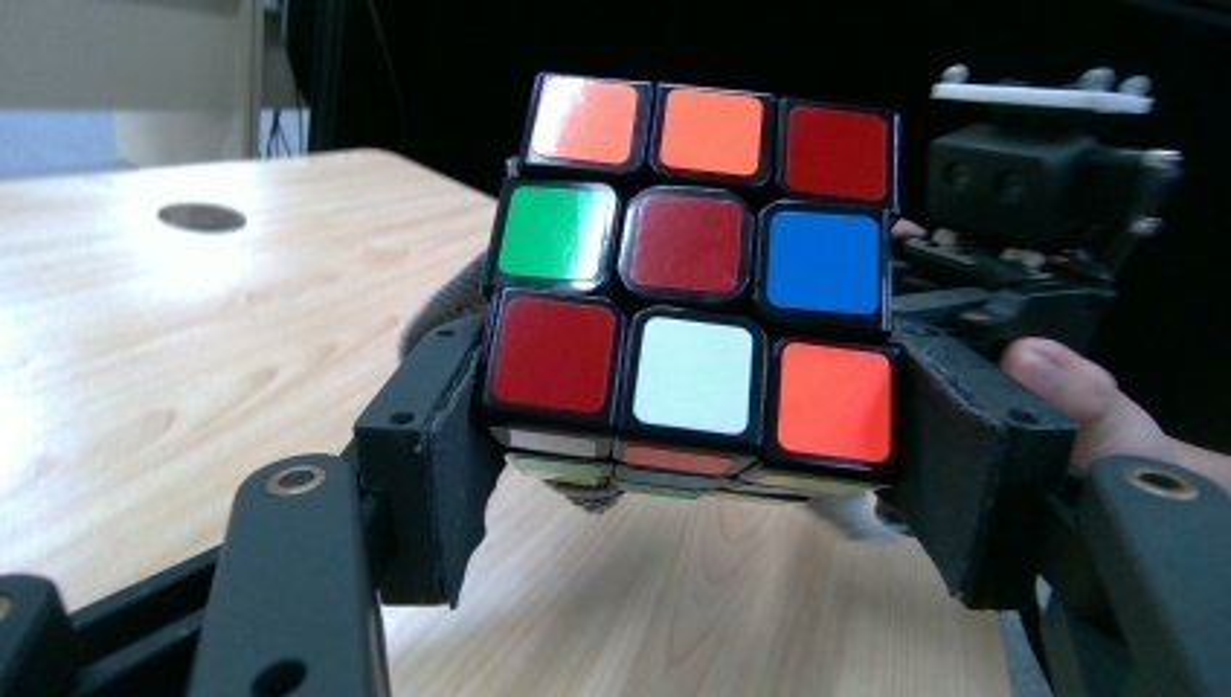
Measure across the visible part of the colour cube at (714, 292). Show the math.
Physical size: about 5.8 cm
Edge pixels: (486, 275), (888, 305)
Apparent size = sqrt((888 - 486)^2 + (305 - 275)^2) = 403 px
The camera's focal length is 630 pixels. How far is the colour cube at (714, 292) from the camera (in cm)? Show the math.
Depth = focal length * physical size / apparent size = 630 * 5.8 / 403 = 9.1 cm
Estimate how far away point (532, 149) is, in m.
0.098
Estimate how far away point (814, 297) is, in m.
0.089
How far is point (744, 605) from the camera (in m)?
0.260
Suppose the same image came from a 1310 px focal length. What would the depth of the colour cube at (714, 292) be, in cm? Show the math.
Depth = focal length * physical size / apparent size = 1310 * 5.8 / 403 = 18.9 cm
